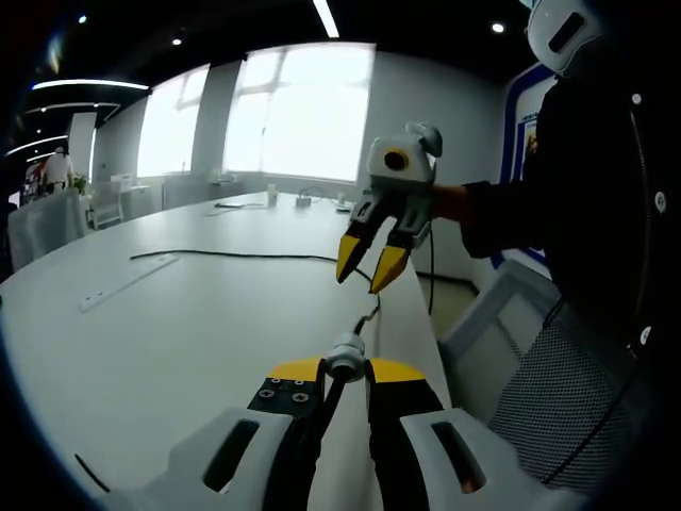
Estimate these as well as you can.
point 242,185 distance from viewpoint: 2.5 m.
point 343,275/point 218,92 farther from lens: Point 218,92.
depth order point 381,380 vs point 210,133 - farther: Point 210,133.
